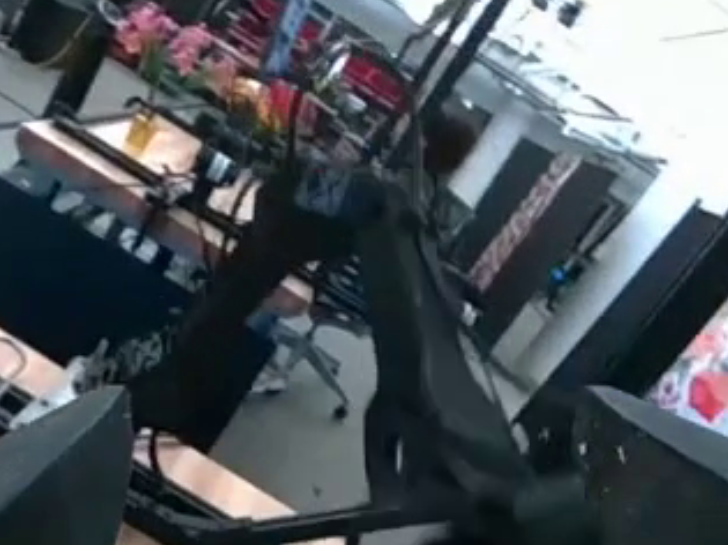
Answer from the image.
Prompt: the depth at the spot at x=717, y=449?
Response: 0.086 m.

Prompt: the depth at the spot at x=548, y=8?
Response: 4.909 m.

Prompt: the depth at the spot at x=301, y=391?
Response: 3.305 m.

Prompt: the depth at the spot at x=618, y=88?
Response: 5.036 m.

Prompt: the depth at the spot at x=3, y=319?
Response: 1.690 m.

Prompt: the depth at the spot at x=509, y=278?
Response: 5.156 m.

